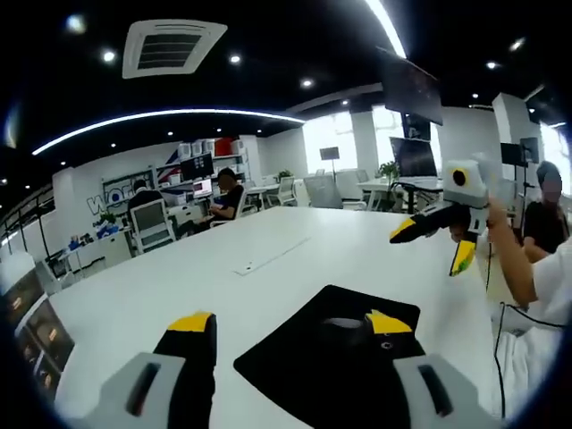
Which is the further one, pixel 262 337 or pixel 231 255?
pixel 231 255

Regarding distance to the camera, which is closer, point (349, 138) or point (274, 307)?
point (274, 307)

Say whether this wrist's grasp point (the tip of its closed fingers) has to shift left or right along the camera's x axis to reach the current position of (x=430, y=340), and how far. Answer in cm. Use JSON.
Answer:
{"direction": "right", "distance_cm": 21.2}

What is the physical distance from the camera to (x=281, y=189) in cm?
376.1

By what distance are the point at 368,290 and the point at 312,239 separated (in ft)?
1.08

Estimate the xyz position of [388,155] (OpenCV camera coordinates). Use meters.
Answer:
(2.446, -1.760, 3.949)

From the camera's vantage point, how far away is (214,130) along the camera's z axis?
4.70 metres

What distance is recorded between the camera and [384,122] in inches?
145.51

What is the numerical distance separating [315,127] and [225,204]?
4.32 meters

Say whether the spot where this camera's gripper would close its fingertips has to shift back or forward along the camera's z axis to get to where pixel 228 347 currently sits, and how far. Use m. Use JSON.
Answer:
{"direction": "forward", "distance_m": 0.118}

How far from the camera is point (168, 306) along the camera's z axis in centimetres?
34.4

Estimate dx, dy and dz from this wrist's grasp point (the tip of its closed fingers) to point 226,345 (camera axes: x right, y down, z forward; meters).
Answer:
(-0.098, 0.141, 0.122)

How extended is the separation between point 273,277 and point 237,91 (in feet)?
12.57

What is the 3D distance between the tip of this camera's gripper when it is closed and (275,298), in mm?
258

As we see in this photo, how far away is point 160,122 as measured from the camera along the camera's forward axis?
3.14m

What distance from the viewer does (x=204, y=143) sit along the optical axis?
14.447 feet

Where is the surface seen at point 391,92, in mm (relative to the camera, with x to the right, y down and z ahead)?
(459, -604, 594)

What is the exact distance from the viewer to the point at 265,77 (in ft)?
8.44

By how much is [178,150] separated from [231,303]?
5047 mm

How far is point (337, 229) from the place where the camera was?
0.72 metres

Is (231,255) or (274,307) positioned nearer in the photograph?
(274,307)

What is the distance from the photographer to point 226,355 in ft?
0.74

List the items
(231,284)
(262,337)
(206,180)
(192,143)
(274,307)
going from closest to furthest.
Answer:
(262,337)
(274,307)
(231,284)
(206,180)
(192,143)

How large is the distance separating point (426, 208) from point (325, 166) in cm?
538.6

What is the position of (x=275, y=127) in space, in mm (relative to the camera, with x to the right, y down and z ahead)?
(-438, -3176, 5443)

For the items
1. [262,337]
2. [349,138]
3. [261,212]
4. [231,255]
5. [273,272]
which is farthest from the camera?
[349,138]

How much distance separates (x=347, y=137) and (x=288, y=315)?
5239 millimetres
